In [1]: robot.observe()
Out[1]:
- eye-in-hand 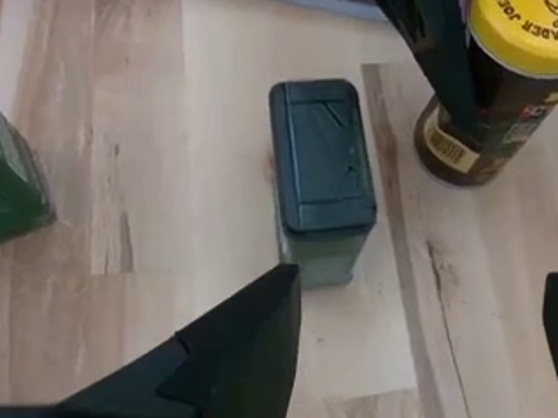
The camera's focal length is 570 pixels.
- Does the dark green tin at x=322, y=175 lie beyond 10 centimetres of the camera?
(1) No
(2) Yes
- (2) Yes
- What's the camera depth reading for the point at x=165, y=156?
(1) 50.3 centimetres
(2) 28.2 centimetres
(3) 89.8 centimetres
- (2) 28.2 centimetres
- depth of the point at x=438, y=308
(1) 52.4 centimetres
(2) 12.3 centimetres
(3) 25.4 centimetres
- (3) 25.4 centimetres
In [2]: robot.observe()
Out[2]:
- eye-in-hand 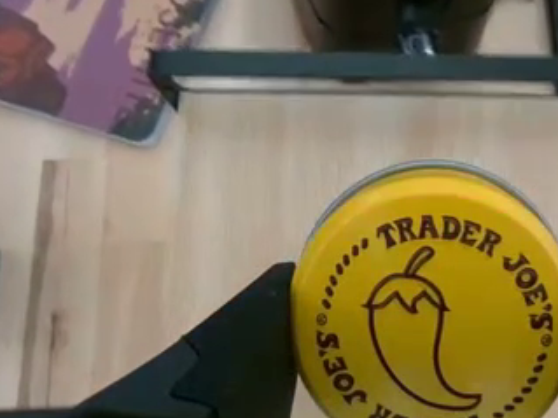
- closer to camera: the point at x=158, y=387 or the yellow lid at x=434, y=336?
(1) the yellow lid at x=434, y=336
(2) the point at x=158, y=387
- (2) the point at x=158, y=387
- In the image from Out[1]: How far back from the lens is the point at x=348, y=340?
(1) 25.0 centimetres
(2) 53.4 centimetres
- (1) 25.0 centimetres
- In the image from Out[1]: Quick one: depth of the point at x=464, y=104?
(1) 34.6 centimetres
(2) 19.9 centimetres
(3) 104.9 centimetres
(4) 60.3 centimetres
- (2) 19.9 centimetres
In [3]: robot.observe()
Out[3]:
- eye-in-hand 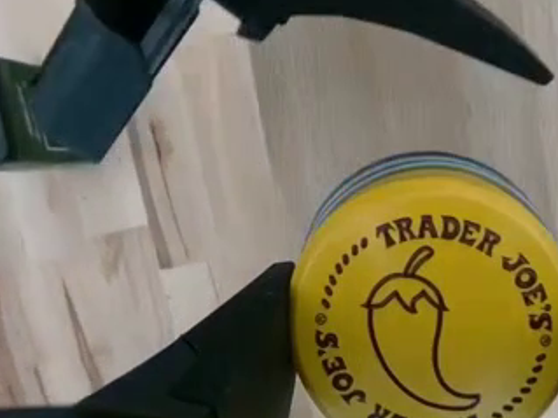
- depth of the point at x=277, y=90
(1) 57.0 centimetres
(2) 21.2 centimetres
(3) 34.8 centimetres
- (2) 21.2 centimetres
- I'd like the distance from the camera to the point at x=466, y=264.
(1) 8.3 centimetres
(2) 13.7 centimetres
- (1) 8.3 centimetres
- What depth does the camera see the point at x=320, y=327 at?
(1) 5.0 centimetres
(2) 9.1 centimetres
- (2) 9.1 centimetres
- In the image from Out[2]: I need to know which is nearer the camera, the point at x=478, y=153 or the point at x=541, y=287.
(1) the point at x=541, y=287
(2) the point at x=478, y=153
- (1) the point at x=541, y=287
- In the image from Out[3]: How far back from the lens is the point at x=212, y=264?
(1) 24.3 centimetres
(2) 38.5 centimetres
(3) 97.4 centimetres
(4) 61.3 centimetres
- (2) 38.5 centimetres
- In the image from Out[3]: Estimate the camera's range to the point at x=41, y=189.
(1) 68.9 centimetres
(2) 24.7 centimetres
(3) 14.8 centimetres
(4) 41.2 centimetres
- (4) 41.2 centimetres
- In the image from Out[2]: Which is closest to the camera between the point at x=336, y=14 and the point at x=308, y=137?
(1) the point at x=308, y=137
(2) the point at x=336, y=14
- (1) the point at x=308, y=137
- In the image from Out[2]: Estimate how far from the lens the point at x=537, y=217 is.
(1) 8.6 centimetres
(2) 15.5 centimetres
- (1) 8.6 centimetres
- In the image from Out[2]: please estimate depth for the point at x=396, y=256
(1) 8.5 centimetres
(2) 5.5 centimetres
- (1) 8.5 centimetres
